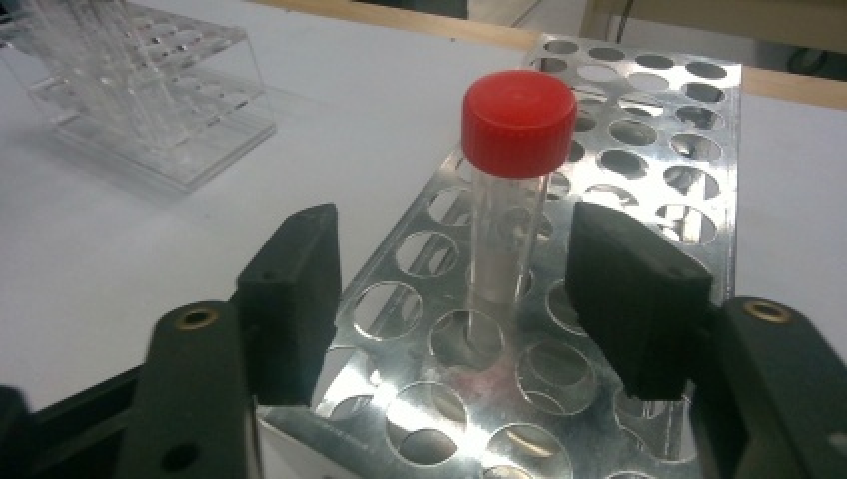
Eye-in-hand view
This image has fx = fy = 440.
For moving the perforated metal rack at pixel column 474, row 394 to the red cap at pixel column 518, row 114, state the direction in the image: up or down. Up
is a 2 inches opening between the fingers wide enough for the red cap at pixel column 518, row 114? Yes
